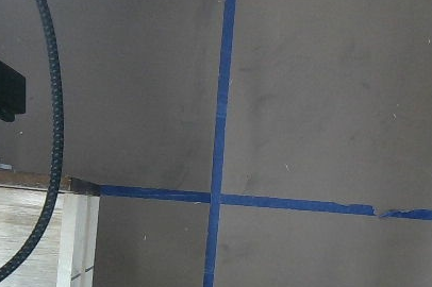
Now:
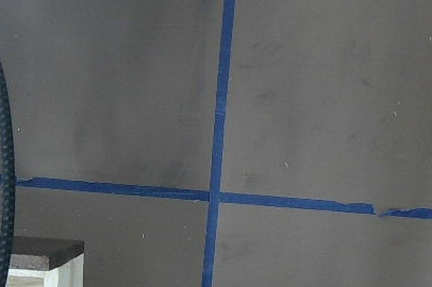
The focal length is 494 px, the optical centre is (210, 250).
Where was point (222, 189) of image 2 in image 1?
[223, 191]
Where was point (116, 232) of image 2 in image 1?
[118, 234]
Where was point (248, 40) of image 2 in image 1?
[248, 44]
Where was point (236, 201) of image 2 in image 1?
[237, 203]
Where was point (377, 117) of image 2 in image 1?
[376, 119]
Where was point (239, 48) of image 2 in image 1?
[240, 51]
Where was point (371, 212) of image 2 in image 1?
[371, 213]
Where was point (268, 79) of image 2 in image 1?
[268, 81]
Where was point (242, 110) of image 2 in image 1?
[242, 112]
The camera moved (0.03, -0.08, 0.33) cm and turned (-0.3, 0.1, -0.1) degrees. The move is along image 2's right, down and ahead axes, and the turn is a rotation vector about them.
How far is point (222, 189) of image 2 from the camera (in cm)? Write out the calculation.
Match in image 1: (223, 191)
Lens distortion: small
Without the rotation = (223, 191) rotated by (0.3, -0.1, 0.1) degrees = (222, 188)
Parallax in y = 188 - 189 = -1 px, too small to triangulate
Depth by eye ≈ 47.1 cm
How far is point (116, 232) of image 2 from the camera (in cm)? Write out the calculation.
Match in image 1: (118, 234)
Lens distortion: small
Without the rotation = (118, 234) rotated by (0.3, -0.1, 0.1) degrees = (117, 231)
Parallax in x = 117 - 116 = 1 px, too small to triangulate
Depth by eye ≈ 48.1 cm
